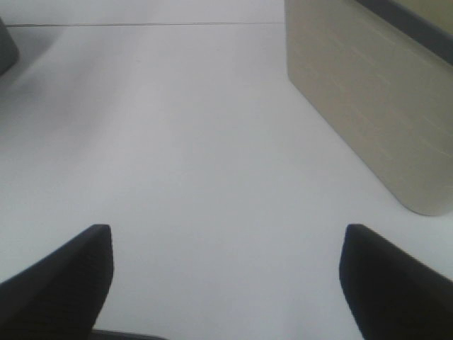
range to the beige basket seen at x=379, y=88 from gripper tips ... 12 inches.
